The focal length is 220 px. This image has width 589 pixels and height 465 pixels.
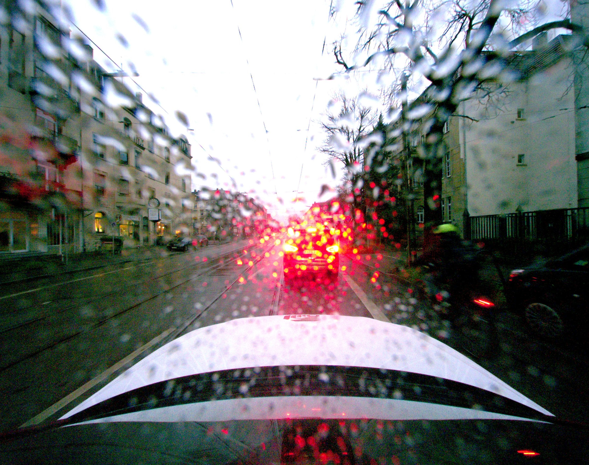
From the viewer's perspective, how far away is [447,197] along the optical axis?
20.2m

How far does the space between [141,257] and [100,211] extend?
8.37m

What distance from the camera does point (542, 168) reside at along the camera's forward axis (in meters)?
17.7

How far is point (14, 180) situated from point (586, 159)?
31858mm

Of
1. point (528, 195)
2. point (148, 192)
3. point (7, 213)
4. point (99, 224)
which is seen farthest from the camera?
point (148, 192)

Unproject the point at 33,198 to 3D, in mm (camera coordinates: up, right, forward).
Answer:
(2122, -17351, 14393)

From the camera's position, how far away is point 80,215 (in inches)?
724

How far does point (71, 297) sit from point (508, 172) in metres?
27.8

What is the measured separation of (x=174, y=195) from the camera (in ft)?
112

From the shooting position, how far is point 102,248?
20.6m

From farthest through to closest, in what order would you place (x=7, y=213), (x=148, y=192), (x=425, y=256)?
1. (x=148, y=192)
2. (x=7, y=213)
3. (x=425, y=256)

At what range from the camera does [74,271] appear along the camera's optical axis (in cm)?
1052

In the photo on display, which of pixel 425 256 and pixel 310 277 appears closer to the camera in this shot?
pixel 425 256

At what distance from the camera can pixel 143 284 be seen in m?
6.94

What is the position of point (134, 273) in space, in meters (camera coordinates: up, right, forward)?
(-1.72, -6.79, 9.10)

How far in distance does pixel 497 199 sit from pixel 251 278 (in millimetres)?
21863

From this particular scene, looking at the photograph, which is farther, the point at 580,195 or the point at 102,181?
the point at 102,181

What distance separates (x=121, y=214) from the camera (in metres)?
22.3

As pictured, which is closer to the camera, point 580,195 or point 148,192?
point 580,195

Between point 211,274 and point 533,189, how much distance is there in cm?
2557

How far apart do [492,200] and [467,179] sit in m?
2.90

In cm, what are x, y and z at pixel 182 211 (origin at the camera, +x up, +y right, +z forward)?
(328, -1916, 3622)

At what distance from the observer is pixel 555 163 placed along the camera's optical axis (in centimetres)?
1684
